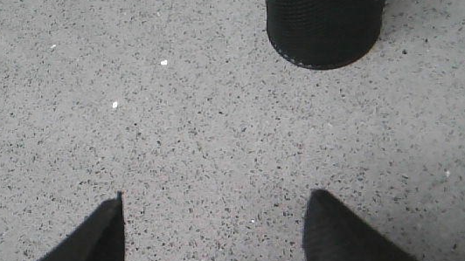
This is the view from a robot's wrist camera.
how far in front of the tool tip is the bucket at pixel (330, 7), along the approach 0.147 m
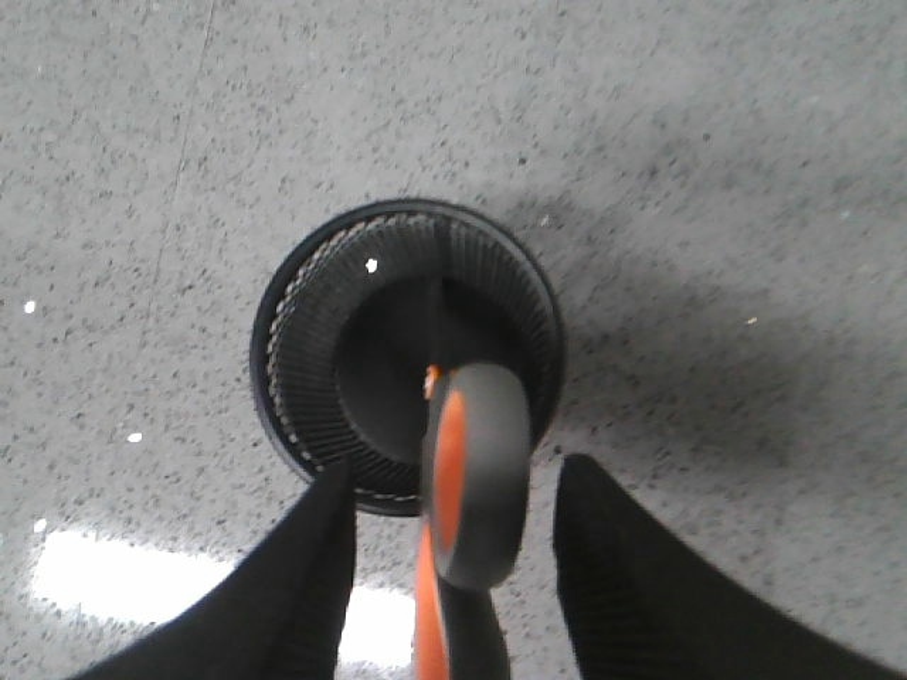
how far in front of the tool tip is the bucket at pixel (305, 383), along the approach 0.116 m
